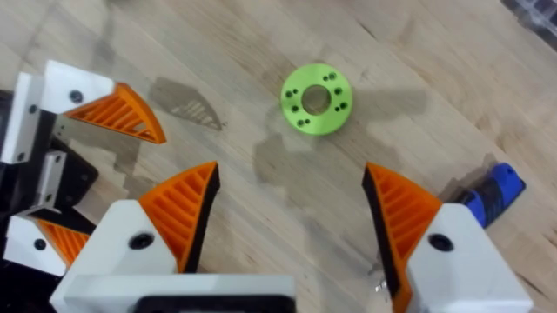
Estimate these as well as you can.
Input: Estimate the extra distance from the camera to point (228, 241) compared with point (391, 17).
Output: 2.6 in
Input: What is the depth value of point (128, 178)?
Output: 17.7 in
Input: What is the distance between the camera and point (175, 29)?
Output: 16.1 in
Input: Of point (3, 192) and point (370, 120), which lies nearer to the camera?
Output: Point (3, 192)
Input: Checking: how far is point (310, 35) from my camera right now?
Output: 15.8 in
Input: Quick check: how far is point (228, 241) from point (370, 120)?
Output: 10.3 in
Input: How long would a straight line from point (3, 192) to point (175, 29) be?
Output: 10.1 in
